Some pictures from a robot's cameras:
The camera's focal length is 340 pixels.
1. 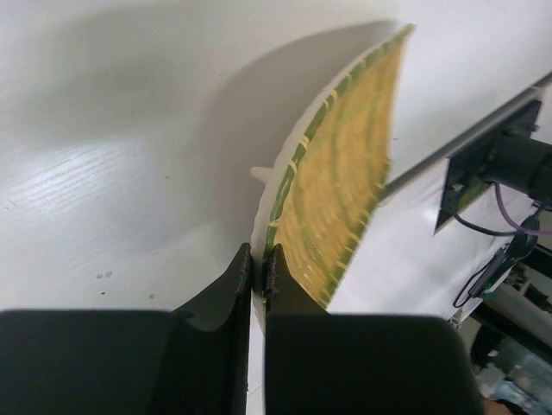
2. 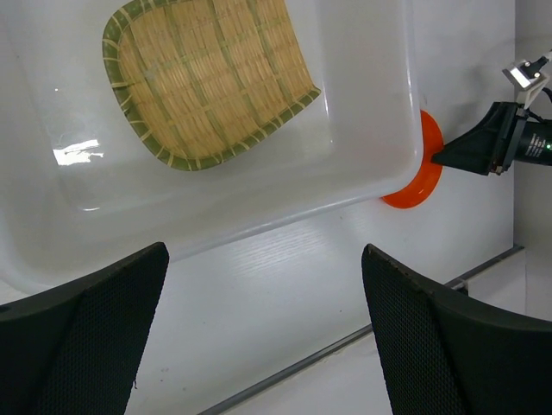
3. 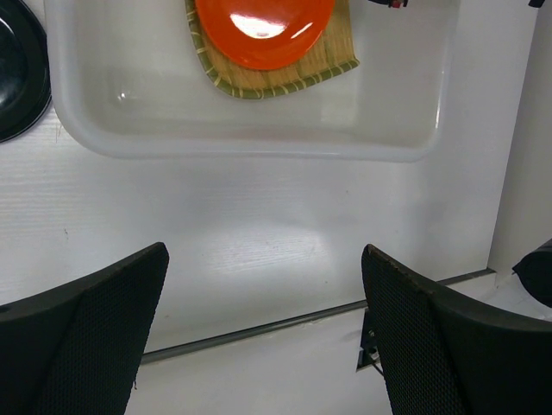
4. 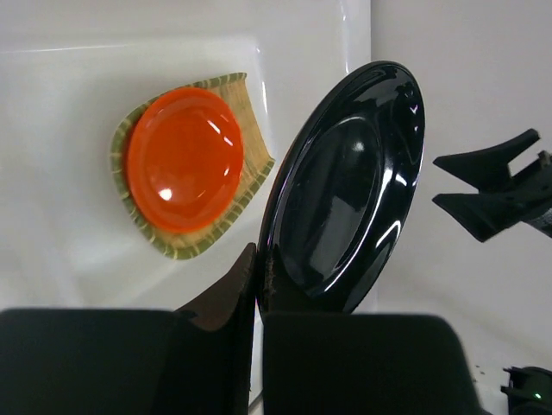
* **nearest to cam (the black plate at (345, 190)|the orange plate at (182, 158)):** black plate
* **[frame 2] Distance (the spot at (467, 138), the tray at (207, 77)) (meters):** 0.368
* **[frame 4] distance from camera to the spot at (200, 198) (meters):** 0.378
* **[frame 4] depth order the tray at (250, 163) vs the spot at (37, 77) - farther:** tray at (250, 163)
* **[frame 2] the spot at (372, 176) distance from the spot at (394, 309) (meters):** 0.275
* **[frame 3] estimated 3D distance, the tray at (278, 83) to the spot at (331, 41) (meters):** 0.092
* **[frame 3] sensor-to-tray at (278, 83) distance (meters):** 0.395
